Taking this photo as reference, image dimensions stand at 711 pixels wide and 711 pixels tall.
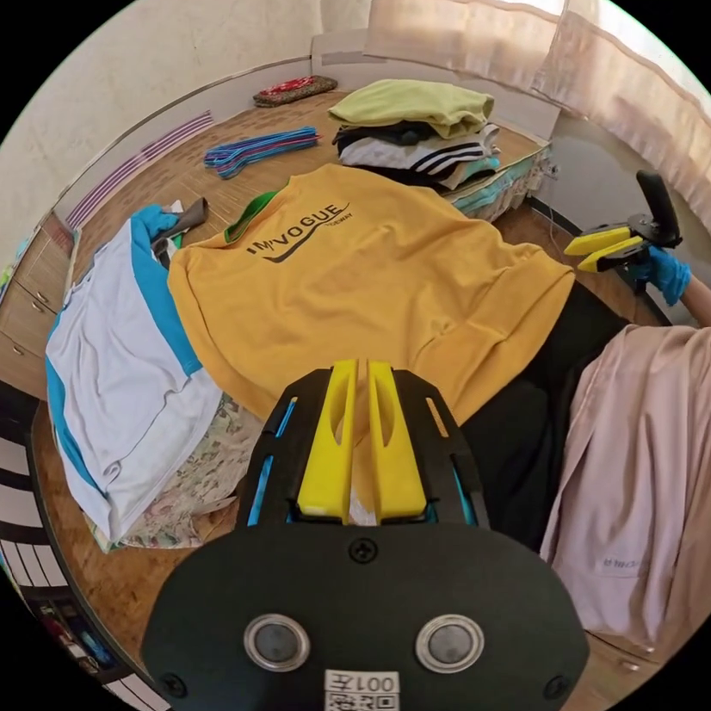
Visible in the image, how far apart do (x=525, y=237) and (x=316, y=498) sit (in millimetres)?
1558

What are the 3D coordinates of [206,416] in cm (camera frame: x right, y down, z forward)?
(-20.5, 8.0, 29.0)

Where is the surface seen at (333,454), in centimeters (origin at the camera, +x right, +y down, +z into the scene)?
(-0.8, 3.2, 7.6)

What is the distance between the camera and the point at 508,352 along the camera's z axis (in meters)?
0.23

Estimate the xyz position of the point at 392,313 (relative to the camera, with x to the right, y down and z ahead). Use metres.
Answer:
(0.044, -0.051, 0.289)

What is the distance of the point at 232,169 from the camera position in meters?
0.55

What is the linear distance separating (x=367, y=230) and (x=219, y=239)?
0.26 meters

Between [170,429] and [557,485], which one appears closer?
[557,485]

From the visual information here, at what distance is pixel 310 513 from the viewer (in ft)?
0.20

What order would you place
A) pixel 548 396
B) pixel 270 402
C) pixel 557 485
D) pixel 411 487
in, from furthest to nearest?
pixel 270 402 > pixel 548 396 > pixel 557 485 > pixel 411 487

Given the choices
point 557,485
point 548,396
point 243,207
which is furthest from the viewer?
point 243,207

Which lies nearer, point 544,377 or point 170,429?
point 544,377

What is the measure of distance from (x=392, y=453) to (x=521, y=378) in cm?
22.0

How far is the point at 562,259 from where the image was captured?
996mm

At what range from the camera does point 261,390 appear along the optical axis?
0.26 meters

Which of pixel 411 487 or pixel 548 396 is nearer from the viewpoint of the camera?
pixel 411 487

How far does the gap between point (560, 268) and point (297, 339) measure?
1.189 ft

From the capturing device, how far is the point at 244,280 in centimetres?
34.6

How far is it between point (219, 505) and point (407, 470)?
85.6 cm

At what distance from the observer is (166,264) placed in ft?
1.22

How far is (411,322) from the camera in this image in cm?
27.8

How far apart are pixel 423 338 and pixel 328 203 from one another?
0.34 meters

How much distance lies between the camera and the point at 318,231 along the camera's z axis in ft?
1.24
